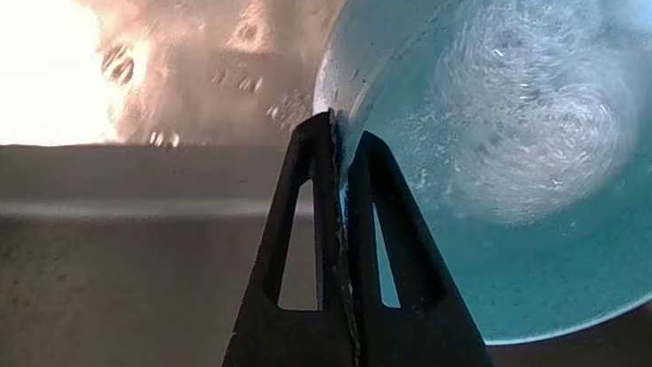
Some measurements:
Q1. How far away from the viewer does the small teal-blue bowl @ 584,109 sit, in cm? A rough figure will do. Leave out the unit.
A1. 17

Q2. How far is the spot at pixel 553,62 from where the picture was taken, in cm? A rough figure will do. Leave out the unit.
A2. 17

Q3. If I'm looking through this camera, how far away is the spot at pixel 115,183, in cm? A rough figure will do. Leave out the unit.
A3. 39

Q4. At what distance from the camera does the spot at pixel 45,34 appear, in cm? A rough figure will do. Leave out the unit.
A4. 34

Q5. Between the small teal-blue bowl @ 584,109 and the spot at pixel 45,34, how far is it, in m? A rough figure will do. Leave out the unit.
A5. 0.30

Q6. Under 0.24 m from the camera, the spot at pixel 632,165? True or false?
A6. True

